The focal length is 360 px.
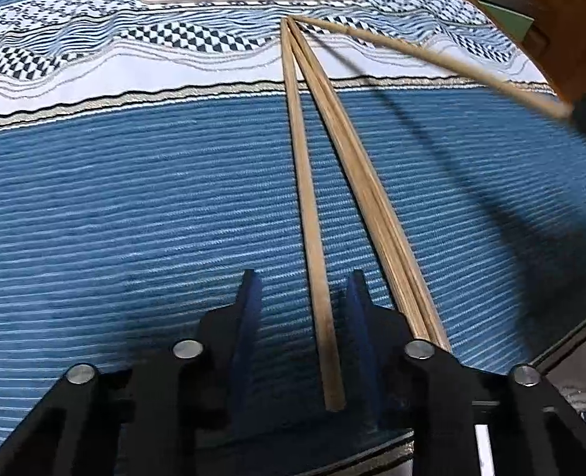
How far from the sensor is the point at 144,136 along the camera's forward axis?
160mm

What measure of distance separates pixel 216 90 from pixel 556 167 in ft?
0.800

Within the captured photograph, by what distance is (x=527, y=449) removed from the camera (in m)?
0.049

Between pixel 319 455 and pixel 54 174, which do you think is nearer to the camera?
pixel 319 455

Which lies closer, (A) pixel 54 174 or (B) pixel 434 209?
(A) pixel 54 174

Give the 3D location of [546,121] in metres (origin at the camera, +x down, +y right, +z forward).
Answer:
(-0.092, 0.215, 0.239)

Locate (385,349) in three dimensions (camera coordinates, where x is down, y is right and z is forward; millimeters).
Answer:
(28, 23, 85)

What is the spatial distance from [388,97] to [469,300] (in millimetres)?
131

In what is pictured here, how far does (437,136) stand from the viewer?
19.9cm

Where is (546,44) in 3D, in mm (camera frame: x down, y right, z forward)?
(-463, 643, 644)

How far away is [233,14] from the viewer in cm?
22.1

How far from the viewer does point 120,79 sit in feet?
0.568

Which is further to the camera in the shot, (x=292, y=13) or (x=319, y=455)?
(x=292, y=13)

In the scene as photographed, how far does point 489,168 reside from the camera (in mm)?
196

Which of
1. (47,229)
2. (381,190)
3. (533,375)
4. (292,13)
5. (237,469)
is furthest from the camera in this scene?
(292,13)

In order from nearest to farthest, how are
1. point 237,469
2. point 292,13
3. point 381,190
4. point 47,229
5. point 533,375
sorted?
1. point 533,375
2. point 237,469
3. point 47,229
4. point 381,190
5. point 292,13

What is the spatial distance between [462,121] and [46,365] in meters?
0.262

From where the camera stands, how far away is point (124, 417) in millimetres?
71

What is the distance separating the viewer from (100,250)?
13.2 centimetres

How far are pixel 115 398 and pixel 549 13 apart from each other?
103.0 cm

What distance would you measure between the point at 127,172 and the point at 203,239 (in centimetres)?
4.9

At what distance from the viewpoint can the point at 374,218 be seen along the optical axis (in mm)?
156

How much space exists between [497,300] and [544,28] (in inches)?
35.10
